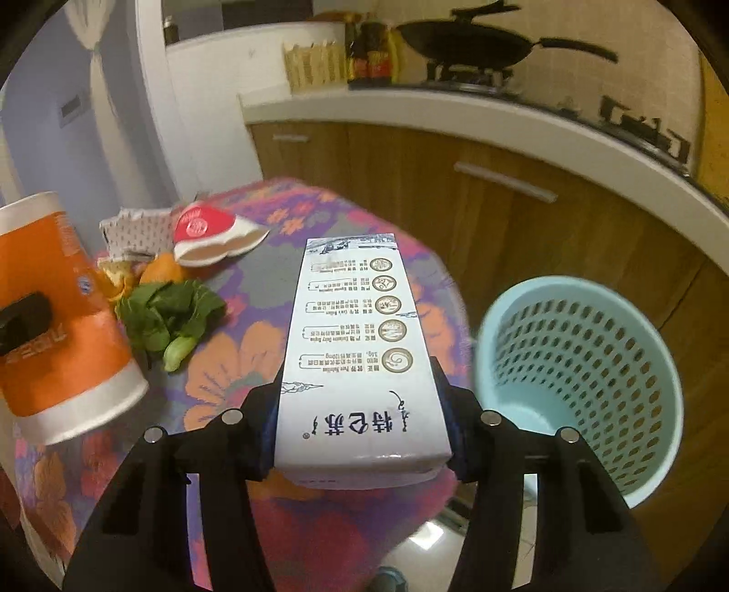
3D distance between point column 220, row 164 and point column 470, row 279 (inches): 28
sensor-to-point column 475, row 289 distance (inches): 19
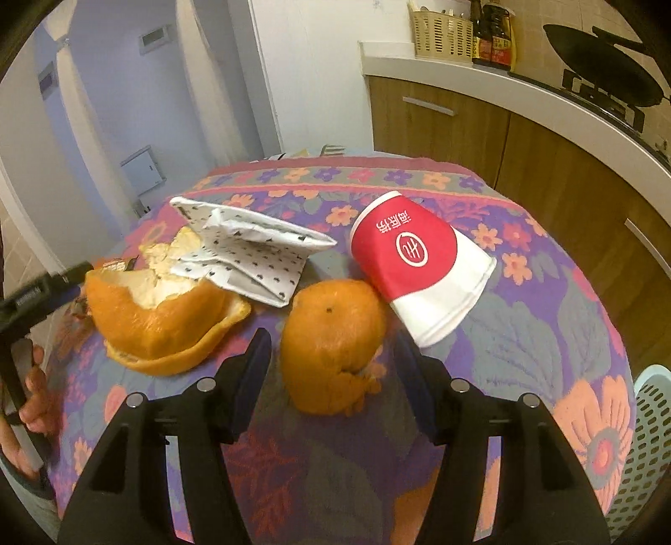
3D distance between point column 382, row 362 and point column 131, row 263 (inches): 11
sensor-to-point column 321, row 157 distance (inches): 12
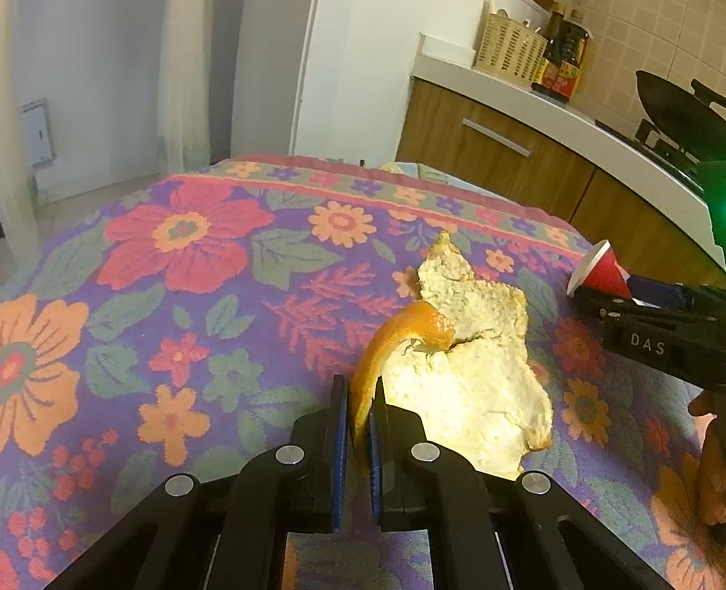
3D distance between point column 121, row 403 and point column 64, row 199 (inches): 82
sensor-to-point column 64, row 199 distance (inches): 55
